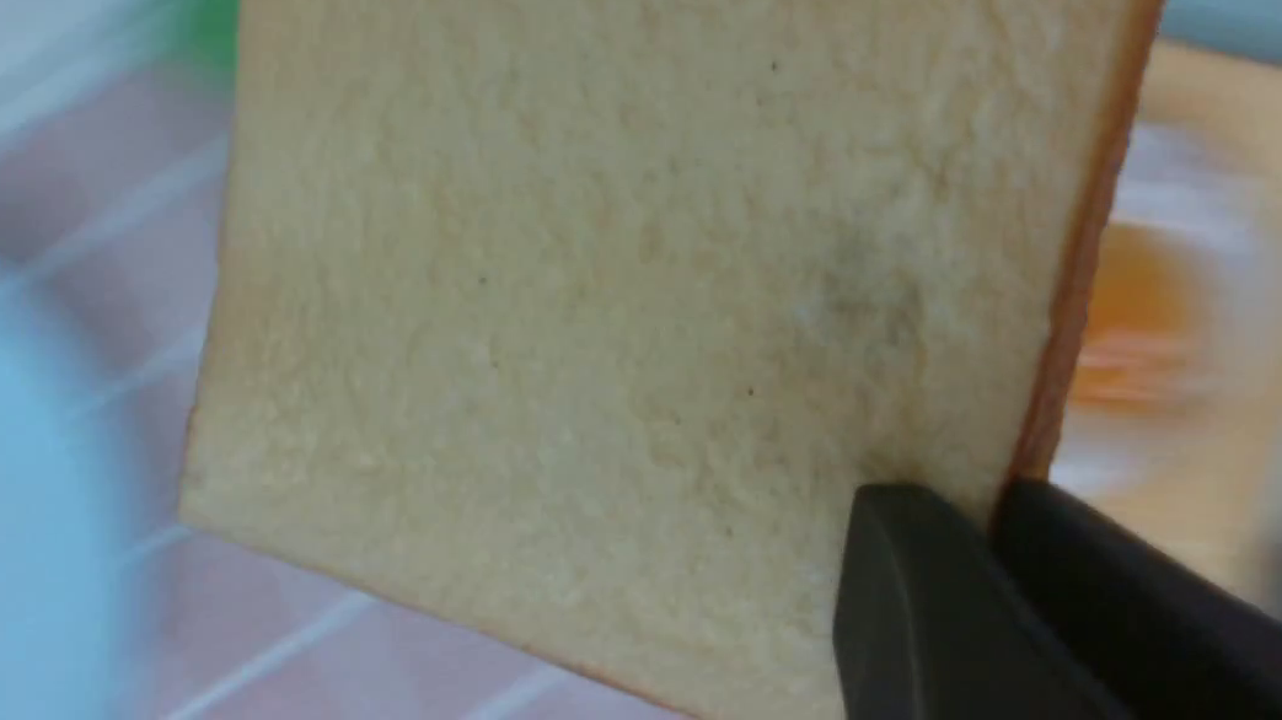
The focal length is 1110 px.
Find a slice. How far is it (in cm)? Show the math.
Location: (639, 205)
Edges: (228, 198), (1087, 292)
Size in the image = √((1087 - 228)² + (292 - 198)²) = 864 px
Actual size ≈ 9.3 cm
Depth = focal length × actual size / size in the image = 1110 × 9.3 / 864 = 11.9 cm
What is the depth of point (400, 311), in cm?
12.8
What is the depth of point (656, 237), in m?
0.12
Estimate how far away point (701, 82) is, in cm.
11.5
